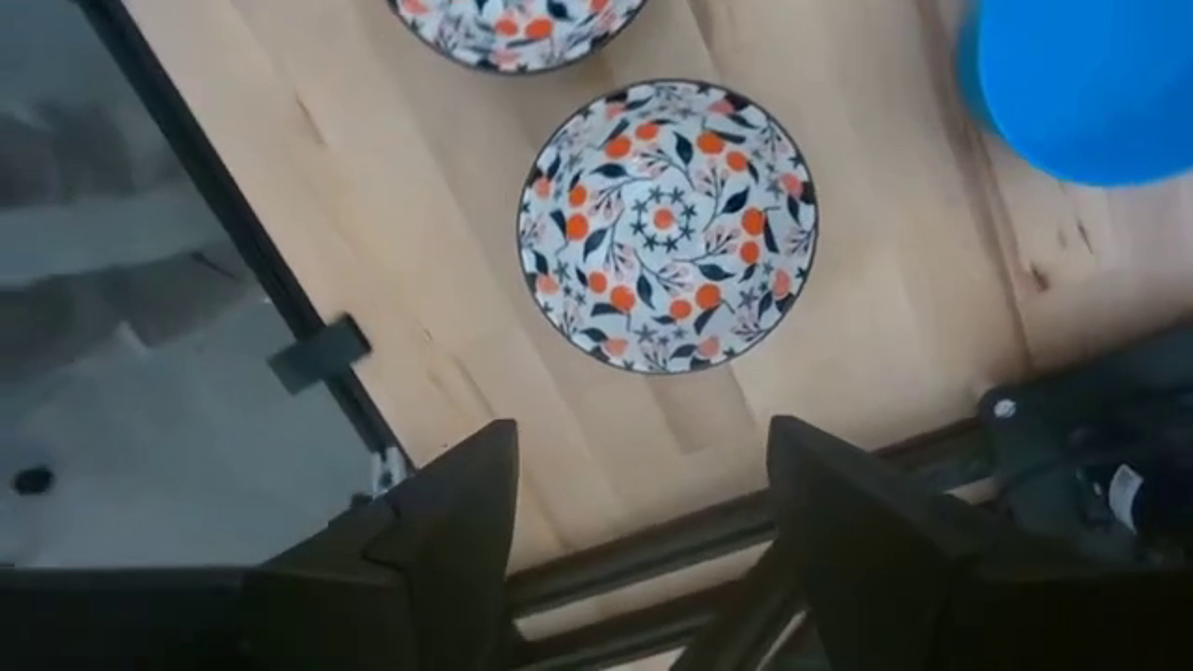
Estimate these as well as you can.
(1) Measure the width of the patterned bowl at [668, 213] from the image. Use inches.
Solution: 4.7 in
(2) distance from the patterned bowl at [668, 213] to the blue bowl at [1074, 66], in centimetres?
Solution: Around 18.0 cm, point to point.
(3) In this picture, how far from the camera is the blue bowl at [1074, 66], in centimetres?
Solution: I'd estimate 25.1 cm.
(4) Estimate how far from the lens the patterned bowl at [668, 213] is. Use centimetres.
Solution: It's about 28.6 cm away.
